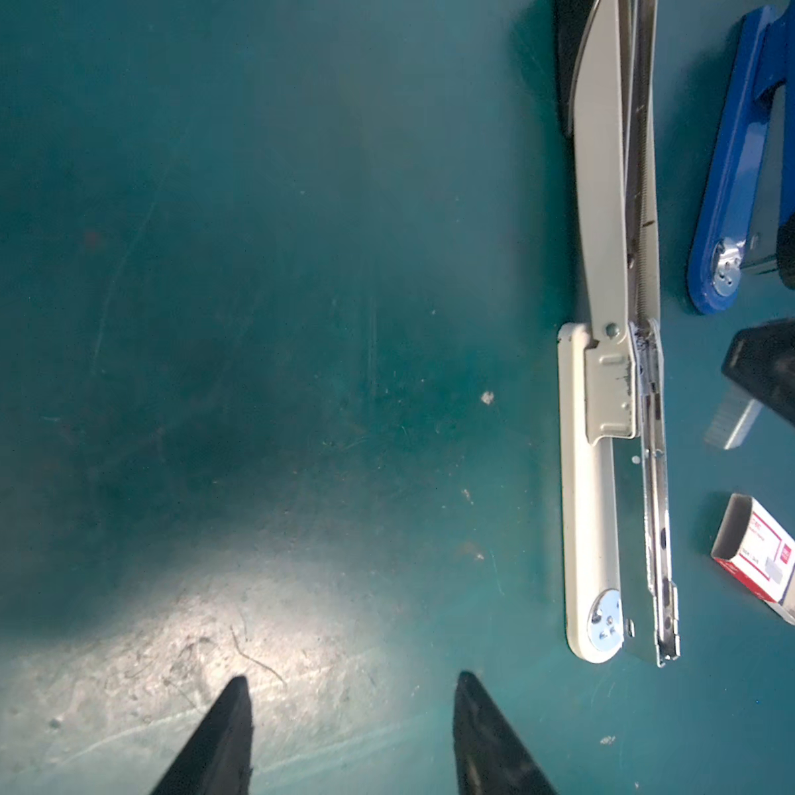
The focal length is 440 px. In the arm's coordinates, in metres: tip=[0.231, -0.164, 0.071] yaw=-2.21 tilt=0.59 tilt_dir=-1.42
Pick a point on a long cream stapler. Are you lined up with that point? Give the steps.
Long cream stapler: at (593, 481)
Where the gripper would land: (266, 585)
Offset right in the picture ≈ 0.145 m
Offset up in the picture ≈ 0.024 m
Picture right, in the arm's axes = (cos(yaw), sin(yaw)) = (cos(-2.21), sin(-2.21)) = (-0.597, -0.803)
Picture up, in the arm's axes = (-sin(yaw), cos(yaw)) = (0.803, -0.597)
Move = offset right × picture right + offset up × picture up = 0.145 × (-0.597, -0.803) + 0.024 × (0.803, -0.597) = (-0.067, -0.131) m
New position = tip + move = (0.231, -0.164) + (-0.067, -0.131) = (0.164, -0.295) m
Length of the move = √((-0.067)² + (-0.131)²) = 0.147 m
Lined up (within 0.02 m)? 0.147 ≥ 0.02, so no
